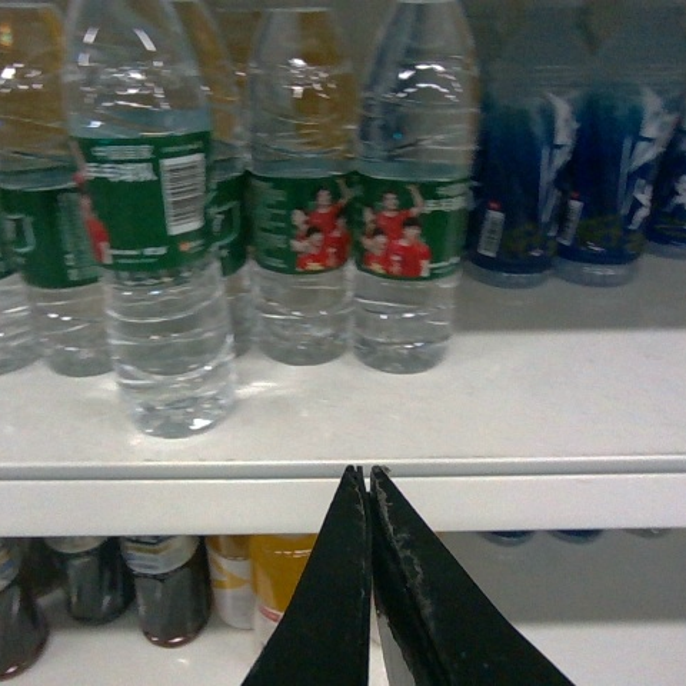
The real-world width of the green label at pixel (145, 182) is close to 45 mm.
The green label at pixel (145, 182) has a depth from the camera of 225 mm.
